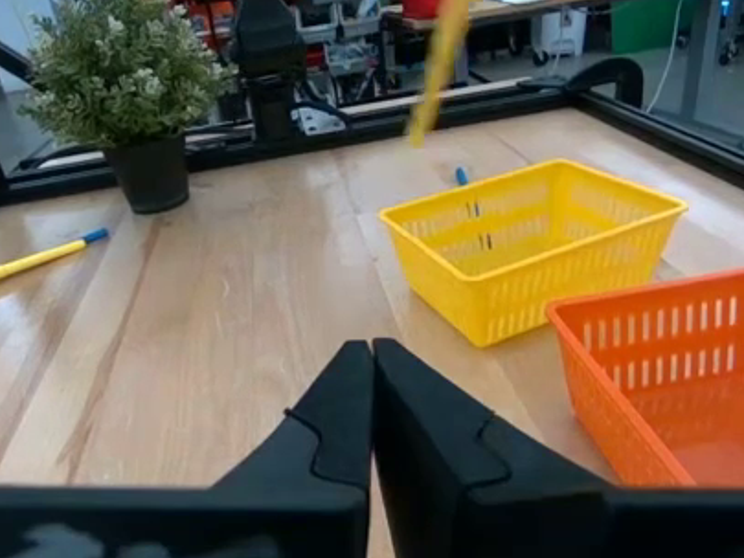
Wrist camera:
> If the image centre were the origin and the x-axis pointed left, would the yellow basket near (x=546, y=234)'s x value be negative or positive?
Negative
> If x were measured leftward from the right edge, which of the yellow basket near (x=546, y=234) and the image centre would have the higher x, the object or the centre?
The centre
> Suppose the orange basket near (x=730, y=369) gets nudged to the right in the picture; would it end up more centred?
No
